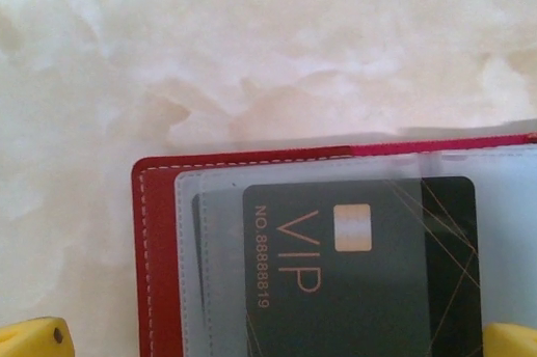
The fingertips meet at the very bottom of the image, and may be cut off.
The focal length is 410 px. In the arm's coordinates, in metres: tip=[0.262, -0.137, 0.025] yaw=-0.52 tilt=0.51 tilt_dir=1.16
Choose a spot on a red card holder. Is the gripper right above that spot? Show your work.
Red card holder: at (154, 173)
Where the gripper would land: (275, 331)
Offset right in the image ≈ -0.035 m
Offset up in the image ≈ 0.040 m
Image right, in the arm's axes = (cos(yaw), sin(yaw)) = (cos(-0.52), sin(-0.52)) = (0.868, -0.497)
Image up, in the arm's axes = (-sin(yaw), cos(yaw)) = (0.497, 0.868)
Move = offset right × image right + offset up × image up = -0.035 × (0.868, -0.497) + 0.040 × (0.497, 0.868) = (-0.011, 0.052) m
Goal = tip + move = (0.262, -0.137) + (-0.011, 0.052) = (0.251, -0.085) m
Length of the move = √((-0.011)² + 0.052²) = 0.053 m
Lined up (within 0.02 m)? 0.053 ≥ 0.02, so no
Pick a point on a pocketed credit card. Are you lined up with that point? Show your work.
Pocketed credit card: at (364, 287)
Where the gripper would land: (275, 331)
Offset right in the image ≈ 0.021 m
Offset up in the image ≈ 0.012 m
Image right, in the arm's axes = (cos(yaw), sin(yaw)) = (cos(-0.52), sin(-0.52)) = (0.868, -0.497)
Image up, in the arm's axes = (-sin(yaw), cos(yaw)) = (0.497, 0.868)
Move = offset right × image right + offset up × image up = 0.021 × (0.868, -0.497) + 0.012 × (0.497, 0.868) = (0.024, 0.000) m
Goal = tip + move = (0.262, -0.137) + (0.024, 0.000) = (0.286, -0.137) m
Length of the move = √(0.024² + 0.000²) = 0.024 m
Lined up (within 0.02 m)? 0.024 ≥ 0.02, so no
